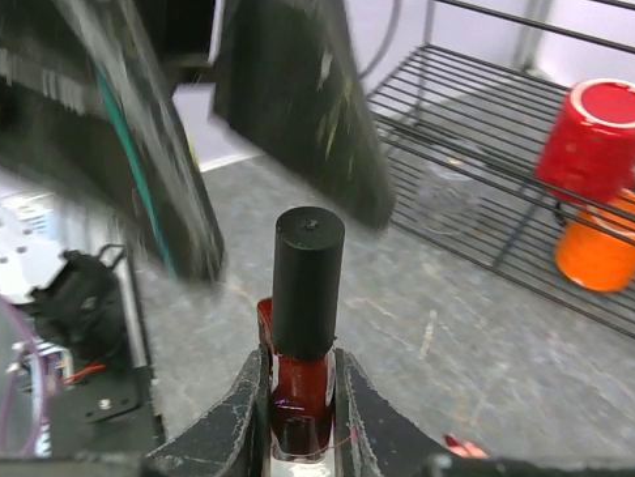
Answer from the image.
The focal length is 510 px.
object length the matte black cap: 0.04 metres
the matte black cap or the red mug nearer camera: The matte black cap
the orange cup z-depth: 0.56 metres
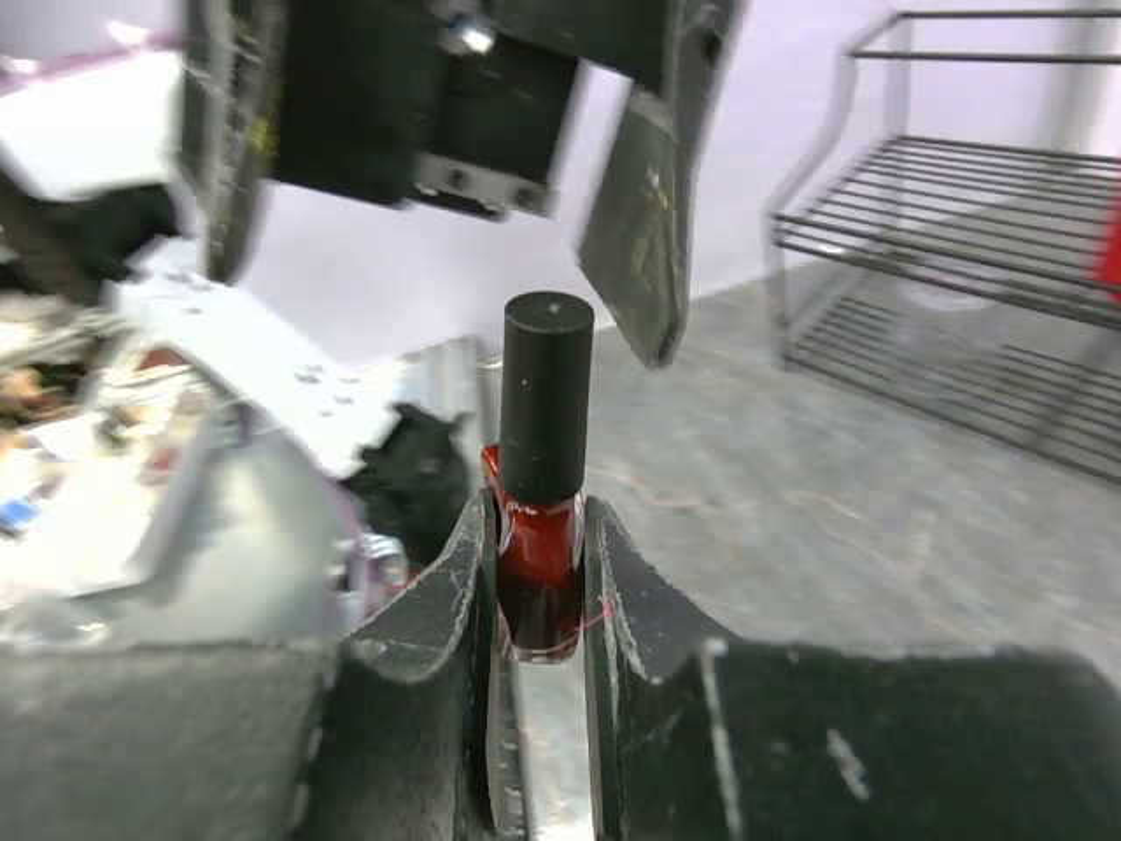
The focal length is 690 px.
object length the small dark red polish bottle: 0.07 metres
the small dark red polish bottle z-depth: 0.12 metres
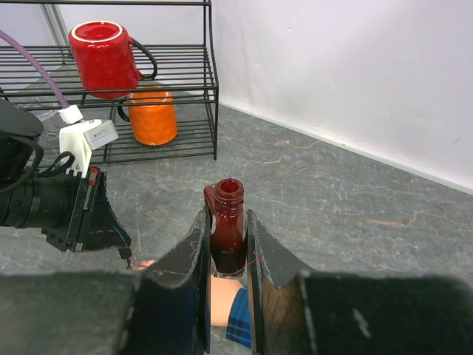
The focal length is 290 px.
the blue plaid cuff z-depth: 0.35 metres
